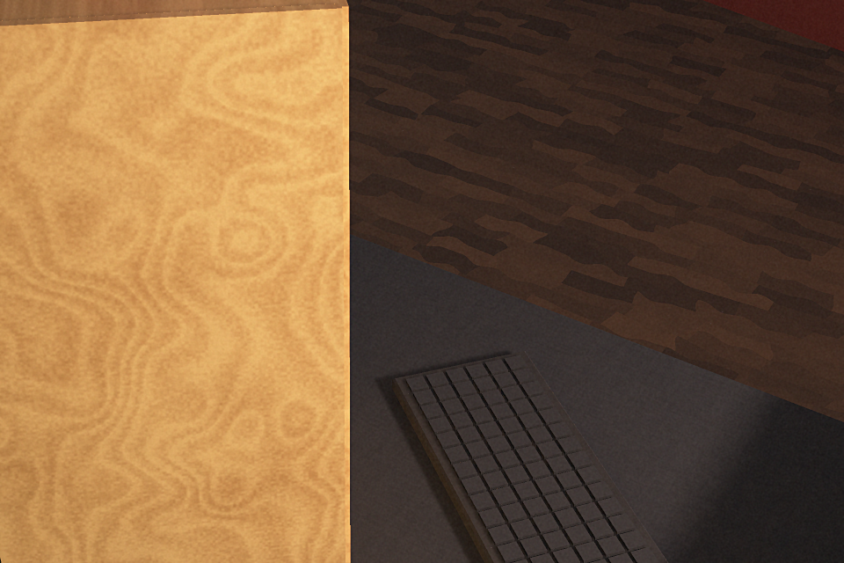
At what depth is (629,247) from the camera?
3074mm

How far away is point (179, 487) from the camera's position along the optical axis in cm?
77.5

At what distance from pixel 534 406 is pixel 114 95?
0.609 meters

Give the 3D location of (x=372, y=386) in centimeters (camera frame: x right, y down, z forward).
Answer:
(-4.5, 9.5, 118.3)

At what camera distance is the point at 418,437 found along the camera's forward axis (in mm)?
1125

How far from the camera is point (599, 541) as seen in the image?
1.015m

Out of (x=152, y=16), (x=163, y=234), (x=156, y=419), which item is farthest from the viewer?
(x=156, y=419)

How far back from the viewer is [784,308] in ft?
9.505

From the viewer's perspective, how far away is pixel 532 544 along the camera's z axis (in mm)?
1010

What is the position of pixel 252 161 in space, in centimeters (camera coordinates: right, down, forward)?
(-8.5, -6.0, 65.7)

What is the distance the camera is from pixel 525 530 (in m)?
1.021

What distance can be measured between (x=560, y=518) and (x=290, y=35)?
21.22 inches

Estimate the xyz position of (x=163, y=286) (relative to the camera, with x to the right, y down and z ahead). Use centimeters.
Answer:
(-13.6, 0.3, 69.0)

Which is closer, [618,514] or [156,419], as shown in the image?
[156,419]

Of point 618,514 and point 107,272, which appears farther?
point 618,514

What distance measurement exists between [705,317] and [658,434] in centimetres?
176.9

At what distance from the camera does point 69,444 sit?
29.13 inches

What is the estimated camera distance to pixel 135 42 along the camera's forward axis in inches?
23.96

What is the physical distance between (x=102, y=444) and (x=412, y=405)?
1.422 ft

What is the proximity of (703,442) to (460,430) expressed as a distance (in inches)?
8.37

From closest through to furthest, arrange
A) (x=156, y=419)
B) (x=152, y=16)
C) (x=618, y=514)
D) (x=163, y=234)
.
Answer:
(x=152, y=16) → (x=163, y=234) → (x=156, y=419) → (x=618, y=514)

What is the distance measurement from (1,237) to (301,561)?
11.71 inches

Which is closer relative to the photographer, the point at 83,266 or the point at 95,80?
the point at 95,80
